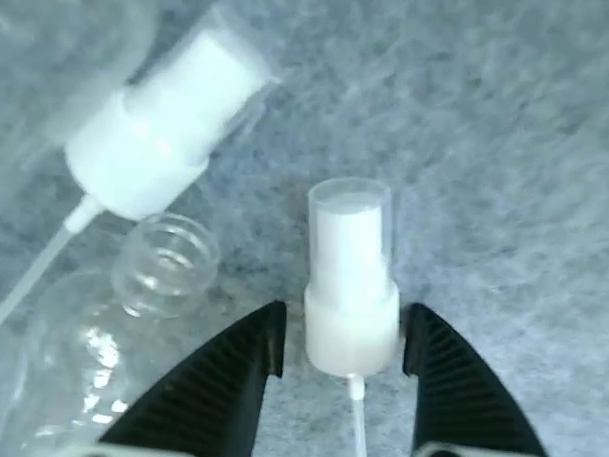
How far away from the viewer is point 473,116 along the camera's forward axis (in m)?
0.093

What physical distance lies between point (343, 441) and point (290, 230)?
77 millimetres

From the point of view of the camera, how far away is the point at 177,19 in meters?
0.092

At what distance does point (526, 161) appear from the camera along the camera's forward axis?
9.5 centimetres

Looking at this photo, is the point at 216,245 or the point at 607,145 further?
the point at 216,245

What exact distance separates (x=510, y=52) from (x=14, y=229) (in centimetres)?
12.7

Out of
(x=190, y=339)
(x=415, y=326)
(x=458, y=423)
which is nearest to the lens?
(x=458, y=423)

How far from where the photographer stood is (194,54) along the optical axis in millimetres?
80

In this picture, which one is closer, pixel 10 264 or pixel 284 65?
pixel 284 65

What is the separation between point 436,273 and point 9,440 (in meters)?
0.167

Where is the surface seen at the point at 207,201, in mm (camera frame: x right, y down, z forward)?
(-24, -7, 111)

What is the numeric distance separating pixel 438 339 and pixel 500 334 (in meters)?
0.024

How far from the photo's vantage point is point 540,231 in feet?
0.335

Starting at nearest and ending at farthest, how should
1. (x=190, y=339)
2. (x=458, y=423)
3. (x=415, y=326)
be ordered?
1. (x=458, y=423)
2. (x=415, y=326)
3. (x=190, y=339)

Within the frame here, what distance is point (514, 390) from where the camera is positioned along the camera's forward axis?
125mm

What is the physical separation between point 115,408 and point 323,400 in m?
0.070

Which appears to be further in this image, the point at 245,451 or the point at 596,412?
the point at 596,412

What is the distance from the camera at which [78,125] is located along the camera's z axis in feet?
0.296

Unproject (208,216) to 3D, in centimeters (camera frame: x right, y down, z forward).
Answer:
(-2.4, -0.3, 11.2)

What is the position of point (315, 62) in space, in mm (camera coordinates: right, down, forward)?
(2, -34, 92)

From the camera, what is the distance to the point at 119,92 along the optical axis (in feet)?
0.285

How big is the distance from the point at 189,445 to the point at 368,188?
6.1 centimetres

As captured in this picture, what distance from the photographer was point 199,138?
0.087 metres
